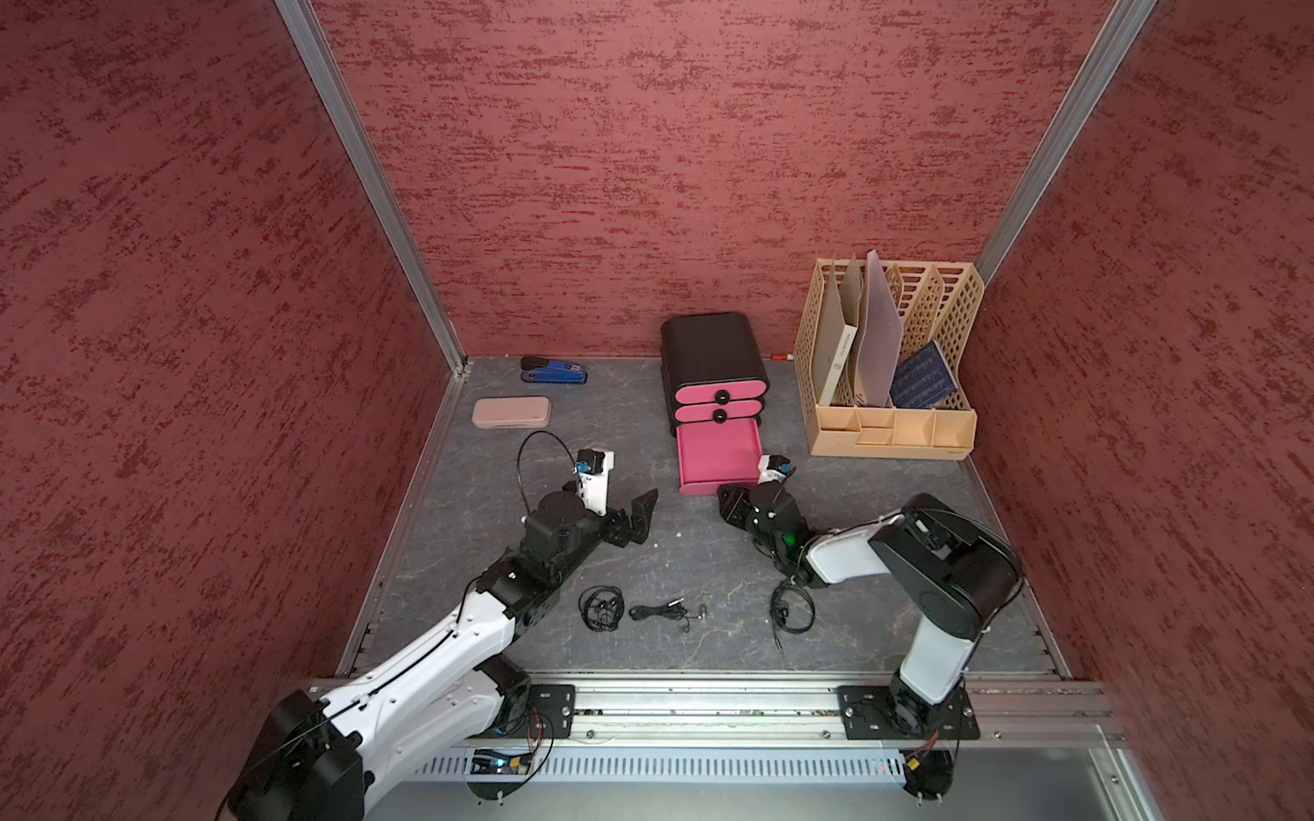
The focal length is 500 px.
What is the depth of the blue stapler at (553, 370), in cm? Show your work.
Physical span ≈ 15.3 cm
Edges: (521, 370), (585, 370)
Apparent span = 585 − 521 = 64 px
Distance = focal length × physical span ÷ apparent span = 500 × 15.3 ÷ 64 = 119.5 cm
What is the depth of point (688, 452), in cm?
103.9
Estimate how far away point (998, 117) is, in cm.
83.8
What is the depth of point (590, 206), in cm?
95.7
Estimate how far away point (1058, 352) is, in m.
0.869
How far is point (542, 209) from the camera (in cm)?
95.7
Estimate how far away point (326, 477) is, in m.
0.800
